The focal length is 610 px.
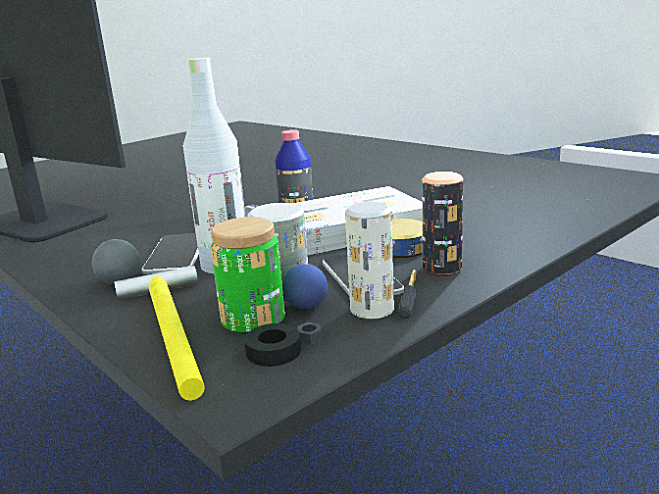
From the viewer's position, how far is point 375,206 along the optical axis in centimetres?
70.7

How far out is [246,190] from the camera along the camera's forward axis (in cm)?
132.0

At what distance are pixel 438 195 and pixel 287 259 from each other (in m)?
0.21

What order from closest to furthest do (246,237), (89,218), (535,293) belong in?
(246,237) → (89,218) → (535,293)

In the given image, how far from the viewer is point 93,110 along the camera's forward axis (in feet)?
3.21

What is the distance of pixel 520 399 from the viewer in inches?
68.80

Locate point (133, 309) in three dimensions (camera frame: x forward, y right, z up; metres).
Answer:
(0.799, -0.258, -0.082)

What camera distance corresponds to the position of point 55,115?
1045mm

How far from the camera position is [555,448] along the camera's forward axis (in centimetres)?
155.2

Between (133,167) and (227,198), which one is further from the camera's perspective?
(133,167)

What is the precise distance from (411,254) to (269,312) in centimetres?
28.0

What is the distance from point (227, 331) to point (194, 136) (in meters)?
0.28

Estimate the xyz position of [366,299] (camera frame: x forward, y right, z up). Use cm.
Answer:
(71.9, 4.3, -6.1)

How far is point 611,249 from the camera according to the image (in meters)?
2.62

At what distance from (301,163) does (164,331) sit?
1.538 feet

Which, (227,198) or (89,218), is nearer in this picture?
(227,198)

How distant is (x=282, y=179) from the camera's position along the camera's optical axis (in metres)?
1.08
